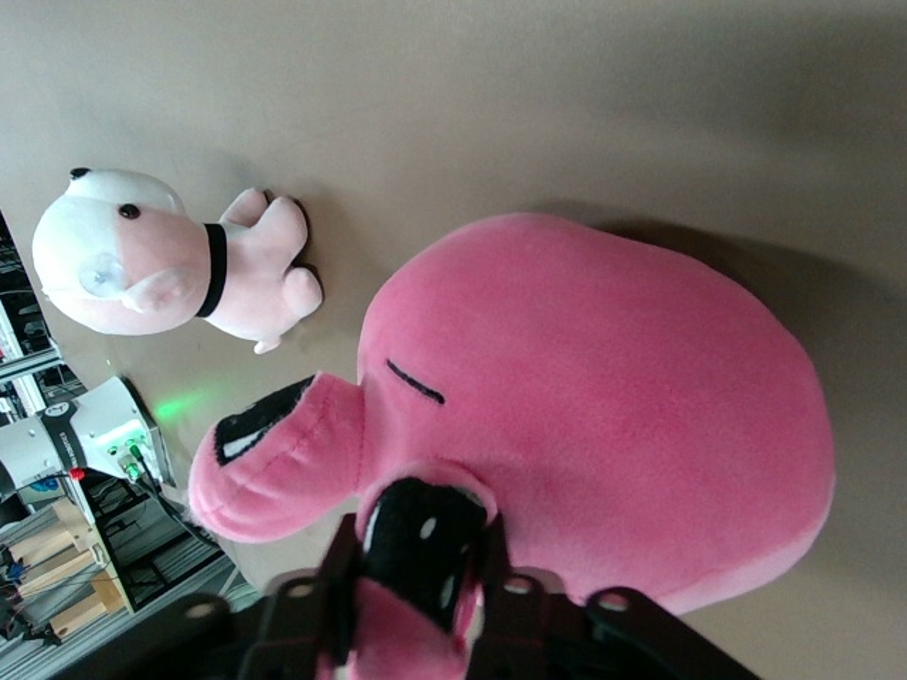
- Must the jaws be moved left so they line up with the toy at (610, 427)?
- no
